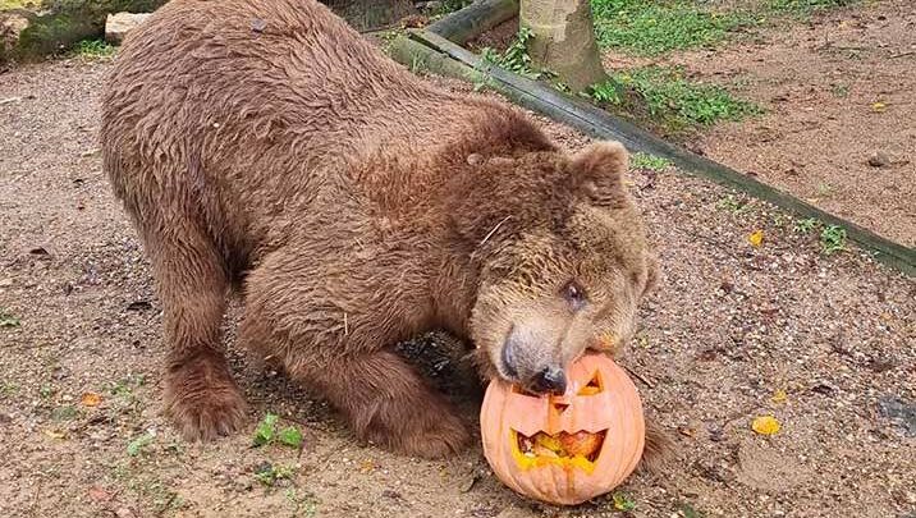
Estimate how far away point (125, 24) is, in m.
9.78
